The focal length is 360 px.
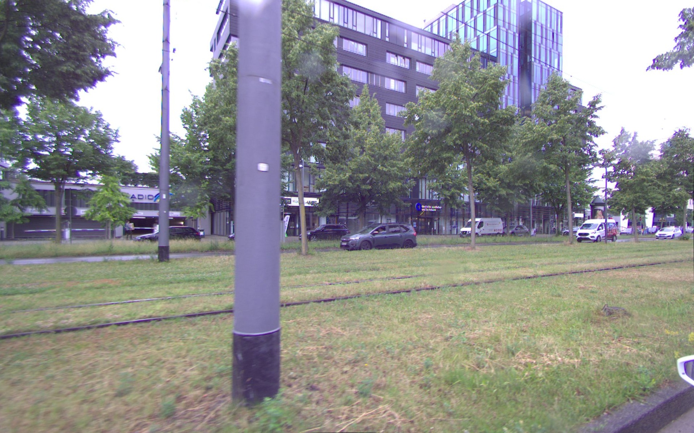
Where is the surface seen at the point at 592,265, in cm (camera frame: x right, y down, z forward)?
(781, 143, 1145)

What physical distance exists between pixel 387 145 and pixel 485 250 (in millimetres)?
15366

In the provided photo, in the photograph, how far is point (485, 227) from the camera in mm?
40782

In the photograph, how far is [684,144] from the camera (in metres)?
33.7

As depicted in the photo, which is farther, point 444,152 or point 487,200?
point 487,200

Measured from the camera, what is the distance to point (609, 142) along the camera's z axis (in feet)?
101

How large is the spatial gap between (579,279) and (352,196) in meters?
21.2

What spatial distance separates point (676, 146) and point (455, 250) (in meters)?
32.2

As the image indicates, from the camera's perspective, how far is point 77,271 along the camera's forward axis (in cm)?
1014

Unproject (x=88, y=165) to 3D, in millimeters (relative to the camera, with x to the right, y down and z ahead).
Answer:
(-14830, -2908, 20209)

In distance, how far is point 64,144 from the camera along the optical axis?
19934mm

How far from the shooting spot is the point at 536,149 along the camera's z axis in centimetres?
2693

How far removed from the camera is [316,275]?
359 inches

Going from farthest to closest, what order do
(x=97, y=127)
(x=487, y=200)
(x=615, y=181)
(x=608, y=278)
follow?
1. (x=487, y=200)
2. (x=615, y=181)
3. (x=97, y=127)
4. (x=608, y=278)

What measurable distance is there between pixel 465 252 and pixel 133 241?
724 inches

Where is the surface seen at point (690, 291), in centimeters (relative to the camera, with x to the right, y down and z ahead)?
(654, 134, 684)

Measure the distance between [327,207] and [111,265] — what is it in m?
17.9

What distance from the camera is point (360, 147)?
29.1m

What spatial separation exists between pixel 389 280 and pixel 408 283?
0.50m

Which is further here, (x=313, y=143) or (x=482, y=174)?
(x=482, y=174)

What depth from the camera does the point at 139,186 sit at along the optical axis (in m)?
44.0

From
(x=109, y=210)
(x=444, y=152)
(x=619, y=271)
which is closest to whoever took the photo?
(x=619, y=271)

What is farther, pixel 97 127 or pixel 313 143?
pixel 97 127
